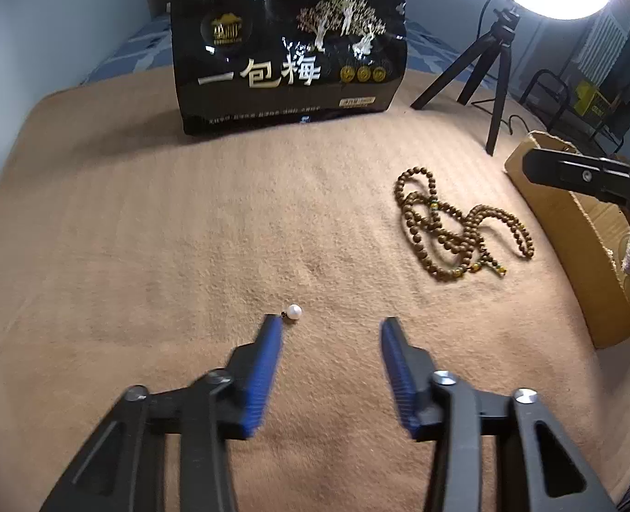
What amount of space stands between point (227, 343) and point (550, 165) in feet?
0.651

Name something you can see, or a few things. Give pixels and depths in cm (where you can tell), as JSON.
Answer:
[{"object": "black snack bag", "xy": [288, 53], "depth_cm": 20.3}, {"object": "tan blanket", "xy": [142, 260], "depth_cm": 16.6}, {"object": "tripod", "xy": [488, 67], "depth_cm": 28.1}, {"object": "cardboard box", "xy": [571, 236], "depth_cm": 20.1}, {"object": "wooden bead necklace", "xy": [458, 230]}, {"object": "small white pearl pendant", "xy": [293, 314], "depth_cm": 16.2}]

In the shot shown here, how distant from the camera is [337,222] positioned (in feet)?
0.673

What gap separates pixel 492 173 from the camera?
28.0 centimetres

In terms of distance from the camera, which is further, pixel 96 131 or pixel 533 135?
pixel 533 135

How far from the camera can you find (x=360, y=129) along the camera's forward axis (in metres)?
0.273

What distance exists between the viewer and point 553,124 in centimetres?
116.7

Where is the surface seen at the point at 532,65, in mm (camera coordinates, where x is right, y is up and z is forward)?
(1613, 1431, 1272)

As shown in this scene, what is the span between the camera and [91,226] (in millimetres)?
171

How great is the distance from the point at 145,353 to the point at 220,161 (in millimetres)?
161

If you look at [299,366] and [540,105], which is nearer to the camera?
[299,366]

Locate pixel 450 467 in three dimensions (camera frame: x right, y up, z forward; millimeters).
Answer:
(28, -45, 43)

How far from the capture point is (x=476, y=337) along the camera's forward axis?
0.171 meters

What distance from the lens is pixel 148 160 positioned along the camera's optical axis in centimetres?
21.1

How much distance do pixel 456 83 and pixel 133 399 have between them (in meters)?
0.626

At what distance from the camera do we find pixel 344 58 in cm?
22.5

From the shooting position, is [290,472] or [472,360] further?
[472,360]

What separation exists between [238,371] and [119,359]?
0.360 ft
